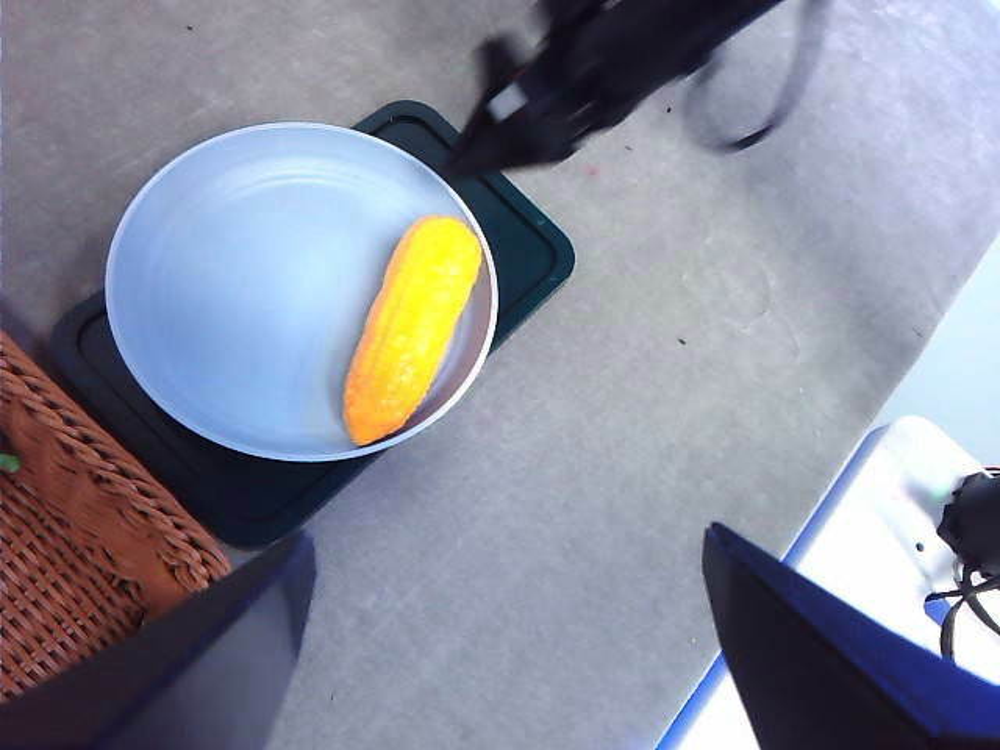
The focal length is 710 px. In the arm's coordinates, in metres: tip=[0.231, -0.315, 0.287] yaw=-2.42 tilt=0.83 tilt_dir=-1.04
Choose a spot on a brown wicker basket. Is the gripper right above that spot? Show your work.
Brown wicker basket: at (64, 547)
Spot straight below the gripper: (411, 661)
Offset right in the picture ≈ -0.164 m
Offset up in the picture ≈ 0.047 m
Picture right, in the arm's axes = (cos(yaw), sin(yaw)) = (cos(-2.42), sin(-2.42)) = (-0.751, -0.661)
Picture up, in the arm's axes = (-sin(yaw), cos(yaw)) = (0.661, -0.751)
Move = offset right · picture right + offset up · picture up = -0.164 · (-0.751, -0.661) + 0.047 · (0.661, -0.751) = (0.154, 0.073) m
Target = tip + move = (0.231, -0.315) + (0.154, 0.073) = (0.385, -0.242) m
Length of the move = √(0.154² + 0.073²) = 0.170 m
Lined up (within 0.02 m)? 0.170 ≥ 0.02, so no
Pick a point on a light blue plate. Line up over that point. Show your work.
Light blue plate: at (249, 280)
Spot straight below the gripper: (411, 661)
Offset right in the picture ≈ -0.103 m
Offset up in the picture ≈ 0.197 m
Picture right, in the arm's axes = (cos(yaw), sin(yaw)) = (cos(-2.42), sin(-2.42)) = (-0.751, -0.661)
Picture up, in the arm's axes = (-sin(yaw), cos(yaw)) = (0.661, -0.751)
Move = offset right · picture right + offset up · picture up = -0.103 · (-0.751, -0.661) + 0.197 · (0.661, -0.751) = (0.208, -0.080) m
Target = tip + move = (0.231, -0.315) + (0.208, -0.080) = (0.439, -0.395) m
Length of the move = √(0.208² + (-0.080)²) = 0.223 m
Already lined up (within 0.02 m)? 0.223 ≥ 0.02, so no
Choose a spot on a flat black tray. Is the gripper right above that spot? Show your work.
Flat black tray: at (532, 233)
Spot straight below the gripper: (411, 661)
Offset right in the picture ≈ 0.062 m
Offset up in the picture ≈ 0.256 m
Picture right, in the arm's axes = (cos(yaw), sin(yaw)) = (cos(-2.42), sin(-2.42)) = (-0.751, -0.661)
Picture up, in the arm's axes = (-sin(yaw), cos(yaw)) = (0.661, -0.751)
Move = offset right · picture right + offset up · picture up = 0.062 · (-0.751, -0.661) + 0.256 · (0.661, -0.751) = (0.123, -0.233) m
Target = tip + move = (0.231, -0.315) + (0.123, -0.233) = (0.354, -0.548) m
Length of the move = √(0.123² + (-0.233)²) = 0.263 m
Lined up (within 0.02 m)? 0.263 ≥ 0.02, so no
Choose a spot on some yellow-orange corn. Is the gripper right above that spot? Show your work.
Yellow-orange corn: at (411, 324)
Spot straight below the gripper: (411, 661)
Offset right in the picture ≈ -0.014 m
Offset up in the picture ≈ 0.155 m
Picture right, in the arm's axes = (cos(yaw), sin(yaw)) = (cos(-2.42), sin(-2.42)) = (-0.751, -0.661)
Picture up, in the arm's axes = (-sin(yaw), cos(yaw)) = (0.661, -0.751)
Move = offset right · picture right + offset up · picture up = -0.014 · (-0.751, -0.661) + 0.155 · (0.661, -0.751) = (0.113, -0.107) m
Target = tip + move = (0.231, -0.315) + (0.113, -0.107) = (0.344, -0.422) m
Length of the move = √(0.113² + (-0.107)²) = 0.156 m
Lined up (within 0.02 m)? 0.156 ≥ 0.02, so no
